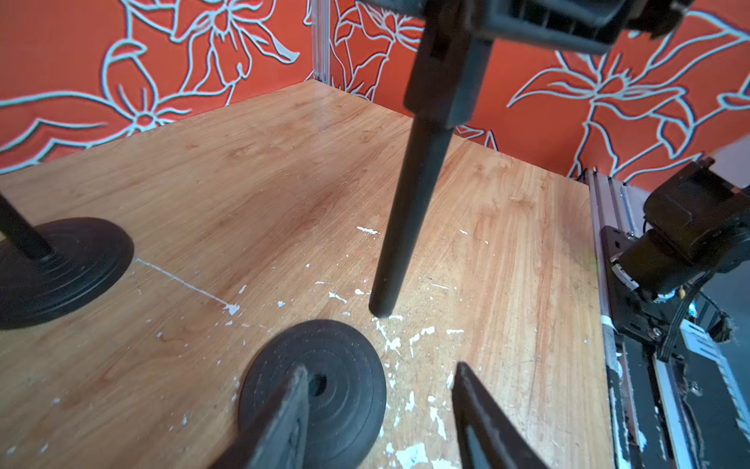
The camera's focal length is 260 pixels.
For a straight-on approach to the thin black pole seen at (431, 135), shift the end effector 1.8 cm to the right and 7.3 cm up.
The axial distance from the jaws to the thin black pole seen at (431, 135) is 3.6 cm.
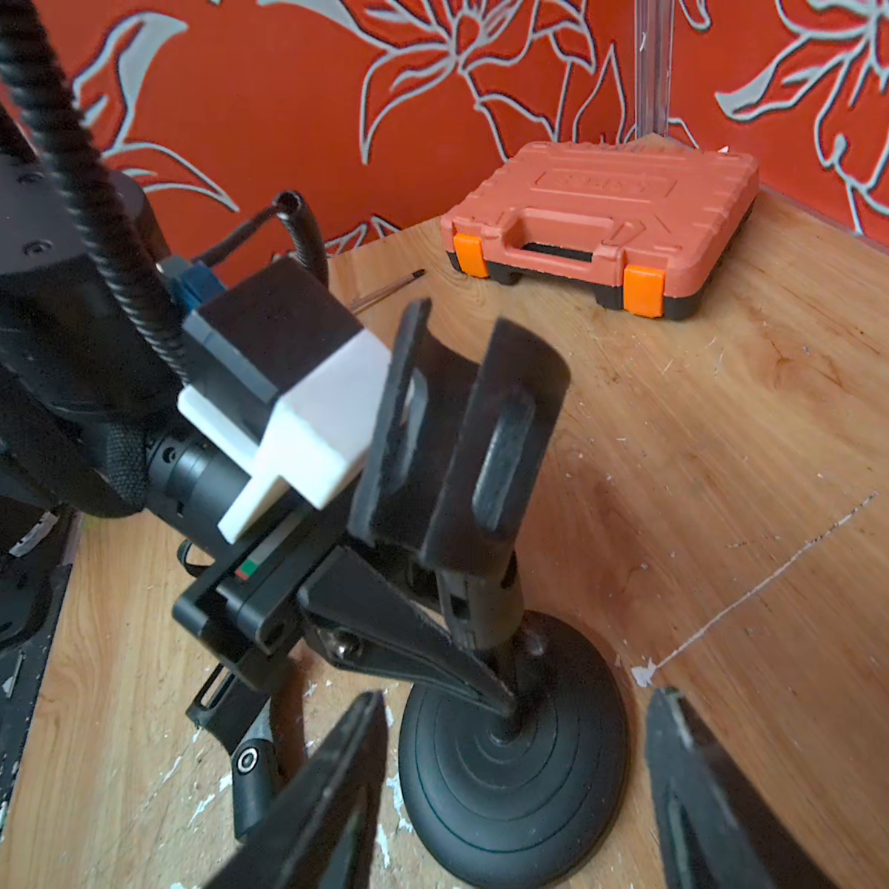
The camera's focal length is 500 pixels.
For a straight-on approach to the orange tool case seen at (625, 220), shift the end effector 9.1 cm to the right and 4.9 cm up.
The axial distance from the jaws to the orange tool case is 41.4 cm.
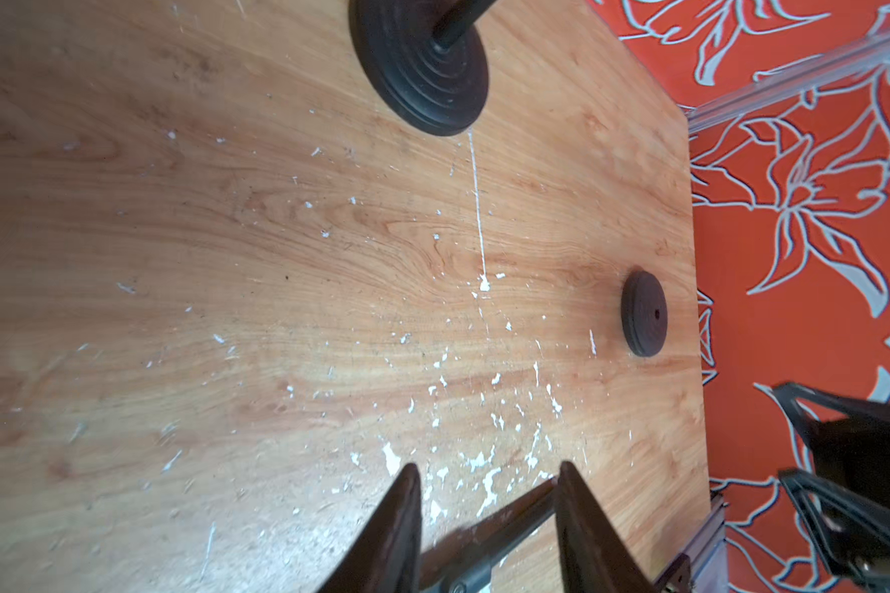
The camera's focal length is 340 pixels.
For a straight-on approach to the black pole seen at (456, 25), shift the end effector 2.1 cm to the left and 13.5 cm up.
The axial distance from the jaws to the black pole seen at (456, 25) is 22.3 cm.
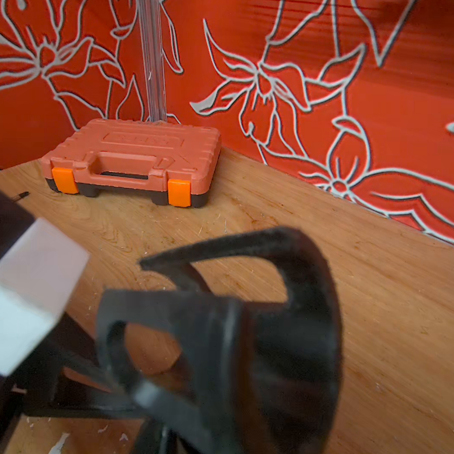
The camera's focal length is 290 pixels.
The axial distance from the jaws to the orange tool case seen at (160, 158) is 39.8 cm.
